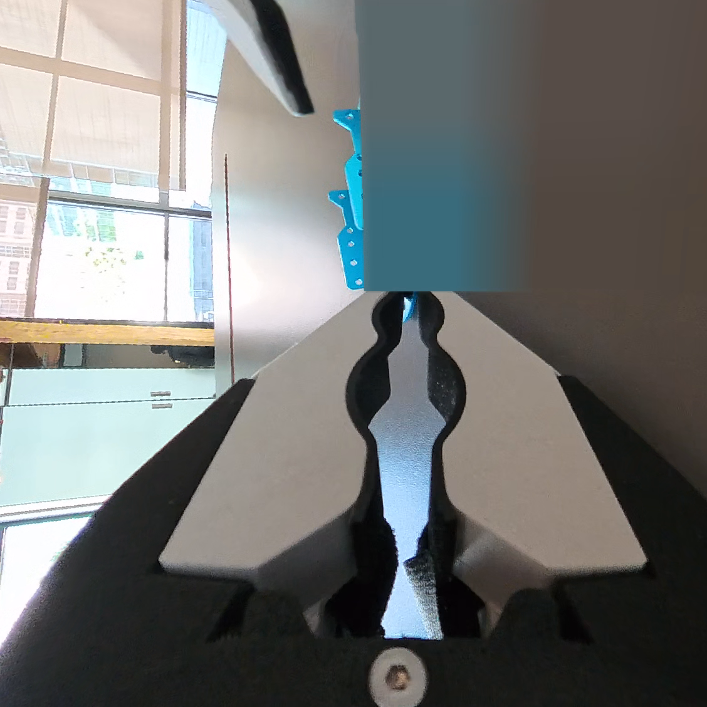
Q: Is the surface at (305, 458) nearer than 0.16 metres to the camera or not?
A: yes
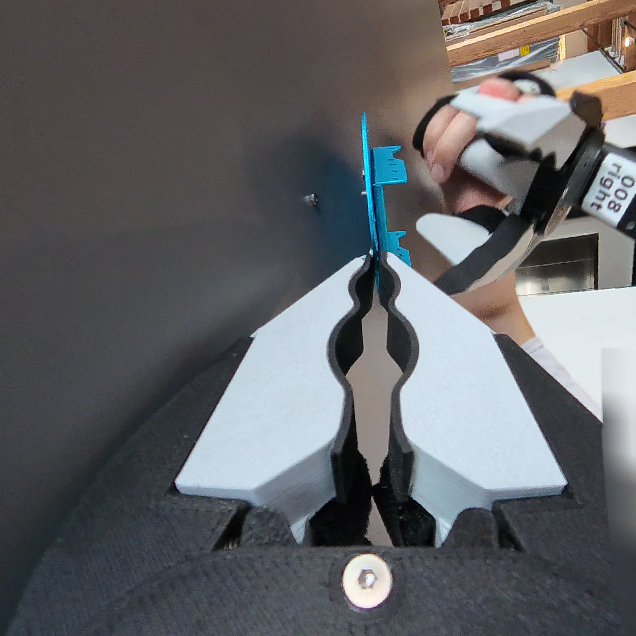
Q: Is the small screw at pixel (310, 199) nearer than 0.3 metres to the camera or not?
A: yes
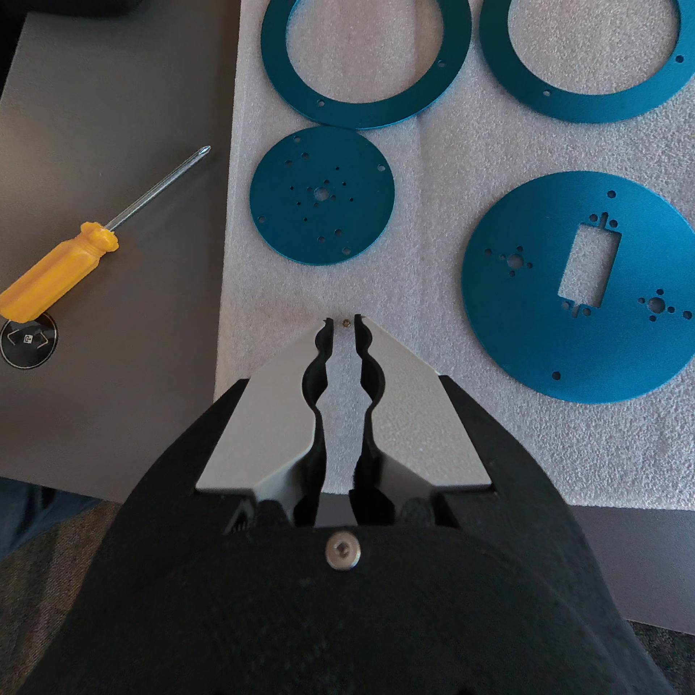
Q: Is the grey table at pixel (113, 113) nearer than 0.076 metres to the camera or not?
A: no
